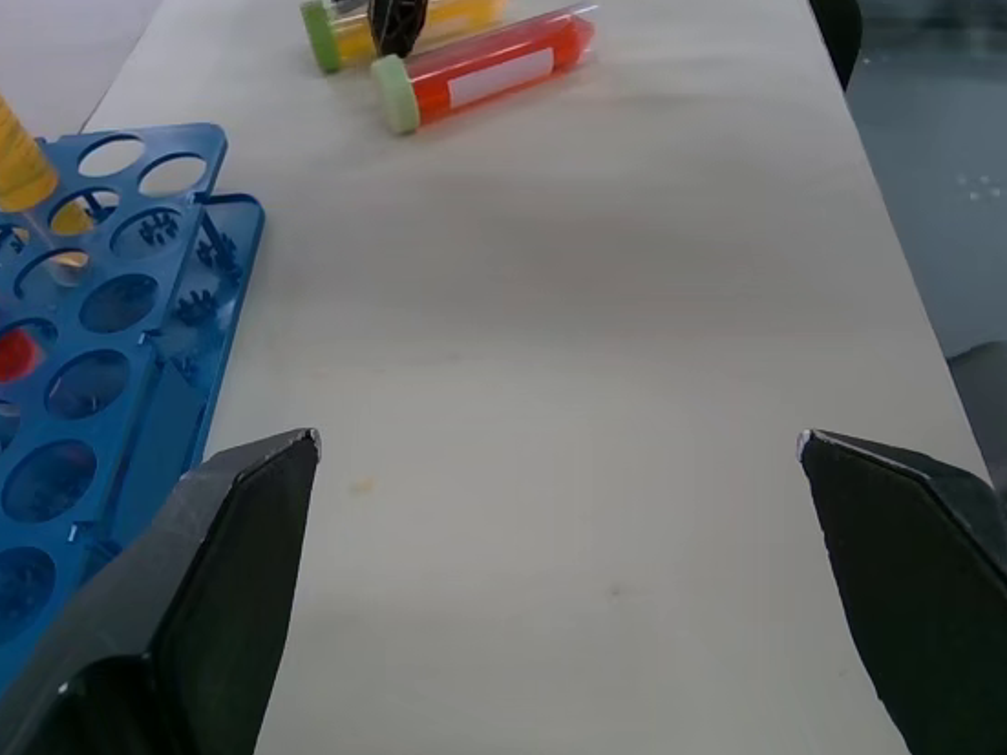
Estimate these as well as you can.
Operator: Would a 7 cm slot accommodate the red test tube located at (455, 77) widthwise? Write 1 for yes and 0 for no.
Robot: 1
Operator: Longest side of the red test tube located at (455, 77) — how long? Answer in cm.
Robot: approximately 11.2 cm
